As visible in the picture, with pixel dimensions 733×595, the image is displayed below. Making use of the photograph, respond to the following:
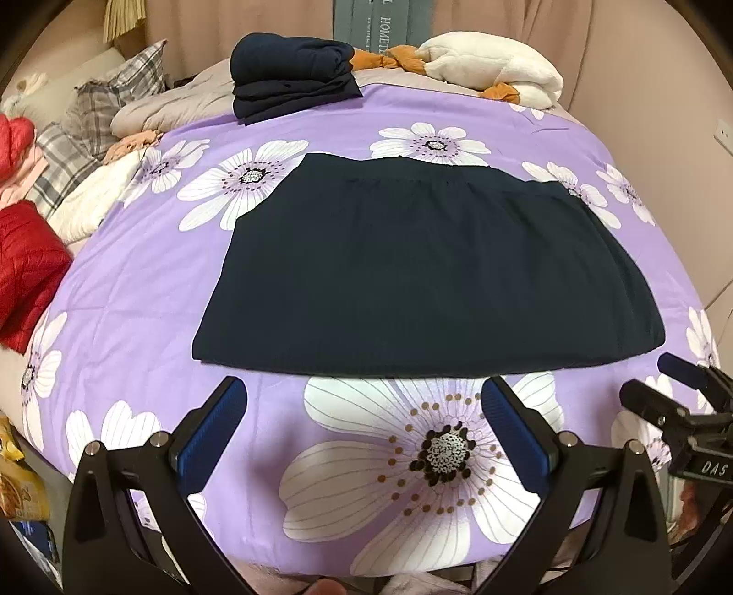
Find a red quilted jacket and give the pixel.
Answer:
[28,270]

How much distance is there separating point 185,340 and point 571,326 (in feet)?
1.301

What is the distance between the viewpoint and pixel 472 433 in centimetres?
19.6

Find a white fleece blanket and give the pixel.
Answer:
(495, 64)

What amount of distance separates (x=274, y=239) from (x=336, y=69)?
0.541m

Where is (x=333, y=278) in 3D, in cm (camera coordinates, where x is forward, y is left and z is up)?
(27.4, 3.3, 2.0)

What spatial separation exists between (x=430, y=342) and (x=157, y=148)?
0.774 metres

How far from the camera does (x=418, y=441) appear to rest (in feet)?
0.633

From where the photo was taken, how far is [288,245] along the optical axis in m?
0.295

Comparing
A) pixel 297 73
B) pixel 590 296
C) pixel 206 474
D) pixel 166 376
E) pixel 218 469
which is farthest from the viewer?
pixel 297 73

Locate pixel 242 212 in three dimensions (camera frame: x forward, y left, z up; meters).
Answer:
(0.356, 0.176, 0.122)

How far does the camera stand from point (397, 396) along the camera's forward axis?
21.5 centimetres

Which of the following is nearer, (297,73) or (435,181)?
(435,181)

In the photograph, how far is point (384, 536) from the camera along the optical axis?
150mm

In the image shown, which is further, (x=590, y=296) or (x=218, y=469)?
(x=590, y=296)

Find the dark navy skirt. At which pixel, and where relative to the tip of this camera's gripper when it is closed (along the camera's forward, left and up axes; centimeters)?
[425, 274], offset (14.7, -5.9, 5.9)

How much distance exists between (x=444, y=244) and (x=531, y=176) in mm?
334

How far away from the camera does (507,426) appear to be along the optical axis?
8.6cm

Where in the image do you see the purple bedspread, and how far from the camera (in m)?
(136,293), 0.267 m

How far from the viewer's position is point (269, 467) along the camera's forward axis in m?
0.176

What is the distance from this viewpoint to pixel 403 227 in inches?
12.38
